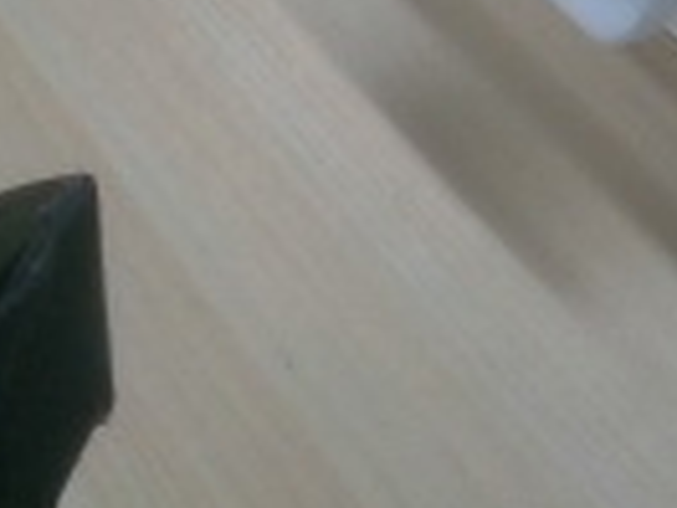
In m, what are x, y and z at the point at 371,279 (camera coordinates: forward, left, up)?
(0.209, -0.006, -0.004)

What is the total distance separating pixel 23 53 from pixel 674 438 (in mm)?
150

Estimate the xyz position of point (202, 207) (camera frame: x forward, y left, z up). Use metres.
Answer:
(0.217, 0.026, 0.009)

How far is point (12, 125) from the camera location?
0.745 ft

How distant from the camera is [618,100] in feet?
0.722

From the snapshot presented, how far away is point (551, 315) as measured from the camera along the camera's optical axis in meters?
0.204

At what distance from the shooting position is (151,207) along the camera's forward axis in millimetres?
218

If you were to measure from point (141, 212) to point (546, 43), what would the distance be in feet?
0.291

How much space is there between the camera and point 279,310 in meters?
0.208

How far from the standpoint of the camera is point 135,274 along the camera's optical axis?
213mm

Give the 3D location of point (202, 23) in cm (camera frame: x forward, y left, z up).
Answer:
(23.3, 2.8, 4.9)

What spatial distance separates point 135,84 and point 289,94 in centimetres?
3.2

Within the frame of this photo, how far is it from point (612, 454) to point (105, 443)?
0.088 m

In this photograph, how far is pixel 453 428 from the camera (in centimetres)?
19.7

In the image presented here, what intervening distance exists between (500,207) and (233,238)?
2.01 inches

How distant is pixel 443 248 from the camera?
21.0cm

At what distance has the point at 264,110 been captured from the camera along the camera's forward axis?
22.4cm
